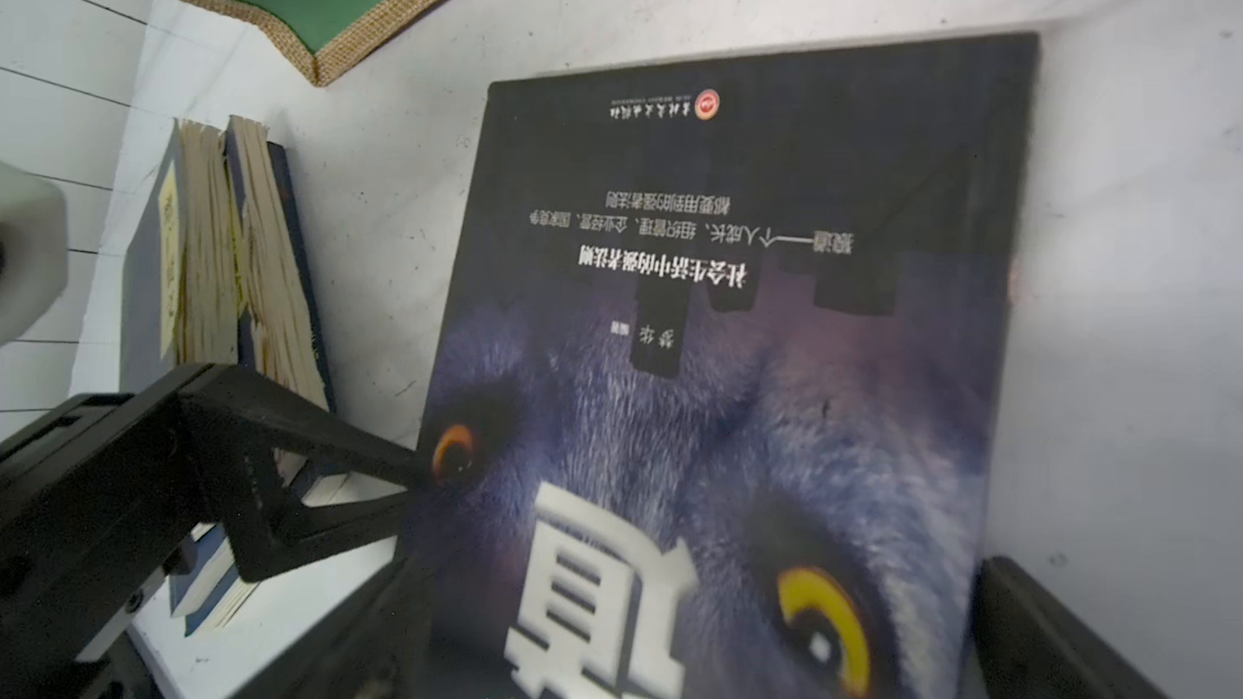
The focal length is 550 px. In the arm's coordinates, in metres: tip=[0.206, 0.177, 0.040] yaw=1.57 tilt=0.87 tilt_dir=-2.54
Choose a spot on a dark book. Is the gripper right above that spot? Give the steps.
Dark book: pixel (696, 531)
Spot straight below the gripper: (757, 561)
Offset right in the picture ≈ -0.014 m
Offset up in the picture ≈ 0.003 m
Picture right, in the arm's axes = (cos(yaw), sin(yaw)) = (cos(1.57), sin(1.57)) = (0.001, 1.000)
Picture up, in the arm's axes = (-sin(yaw), cos(yaw)) = (-1.000, 0.001)
Move = offset right × picture right + offset up × picture up = -0.014 × (0.001, 1.000) + 0.003 × (-1.000, 0.001) = (-0.003, -0.014) m
Target = tip + move = (0.206, 0.177) + (-0.003, -0.014) = (0.203, 0.163) m
Length of the move = √((-0.003)² + (-0.014)²) = 0.014 m
Lined up (within 0.02 m)? 0.014 < 0.02, so yes
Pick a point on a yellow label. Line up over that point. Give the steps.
Yellow label: pixel (169, 182)
Spot straight below the gripper: (757, 561)
Offset right in the picture ≈ -0.310 m
Offset up in the picture ≈ 0.129 m
Picture right, in the arm's axes = (cos(yaw), sin(yaw)) = (cos(1.57), sin(1.57)) = (0.001, 1.000)
Picture up, in the arm's axes = (-sin(yaw), cos(yaw)) = (-1.000, 0.001)
Move = offset right × picture right + offset up × picture up = -0.310 × (0.001, 1.000) + 0.129 × (-1.000, 0.001) = (-0.129, -0.310) m
Target = tip + move = (0.206, 0.177) + (-0.129, -0.310) = (0.077, -0.133) m
Length of the move = √((-0.129)² + (-0.310)²) = 0.336 m
Lined up already (within 0.02 m)? 0.336 ≥ 0.02, so no
